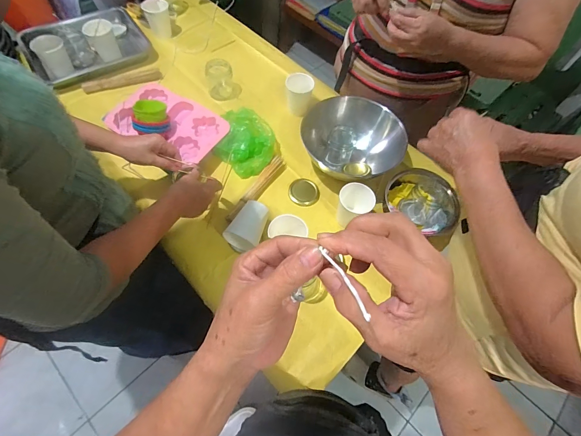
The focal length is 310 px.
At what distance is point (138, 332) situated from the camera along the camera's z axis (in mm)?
664

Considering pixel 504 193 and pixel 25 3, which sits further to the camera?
pixel 25 3

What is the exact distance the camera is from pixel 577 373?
29.8 centimetres

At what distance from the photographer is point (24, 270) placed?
11.32 inches

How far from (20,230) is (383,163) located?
0.66 metres

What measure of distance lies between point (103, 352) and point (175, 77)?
0.91 meters

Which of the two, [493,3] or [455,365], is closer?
[455,365]

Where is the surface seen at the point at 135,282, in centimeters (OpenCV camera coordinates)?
(-31.8, 13.3, 62.8)

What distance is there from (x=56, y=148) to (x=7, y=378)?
1.10m

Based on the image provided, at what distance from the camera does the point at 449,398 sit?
228 millimetres

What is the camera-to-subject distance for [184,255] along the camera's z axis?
0.65m

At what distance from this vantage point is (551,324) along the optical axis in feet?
1.04

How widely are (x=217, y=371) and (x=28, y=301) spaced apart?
22.5 cm

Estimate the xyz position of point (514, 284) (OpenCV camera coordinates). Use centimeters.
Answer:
(25.4, 7.6, 34.8)

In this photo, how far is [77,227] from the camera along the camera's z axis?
1.415 feet

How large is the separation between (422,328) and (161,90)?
0.76m

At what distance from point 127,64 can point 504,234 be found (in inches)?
36.61

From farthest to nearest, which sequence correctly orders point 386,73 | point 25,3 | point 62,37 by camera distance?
point 25,3 > point 62,37 > point 386,73

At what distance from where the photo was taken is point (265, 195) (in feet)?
2.27

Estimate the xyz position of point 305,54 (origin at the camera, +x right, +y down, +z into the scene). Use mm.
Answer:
(86, -934, 1756)

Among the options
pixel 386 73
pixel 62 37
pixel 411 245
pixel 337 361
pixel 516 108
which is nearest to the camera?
pixel 411 245

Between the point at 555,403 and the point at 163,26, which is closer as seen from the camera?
the point at 163,26

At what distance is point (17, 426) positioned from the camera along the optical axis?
960 mm
